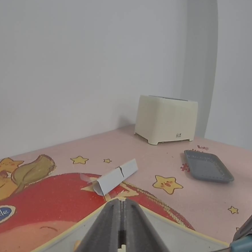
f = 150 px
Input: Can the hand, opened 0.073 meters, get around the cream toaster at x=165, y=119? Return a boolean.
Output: false
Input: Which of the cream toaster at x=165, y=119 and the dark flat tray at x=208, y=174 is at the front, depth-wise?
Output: Looks like the dark flat tray.
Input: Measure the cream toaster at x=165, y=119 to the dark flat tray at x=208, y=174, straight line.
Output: Just about 22.8 centimeters.
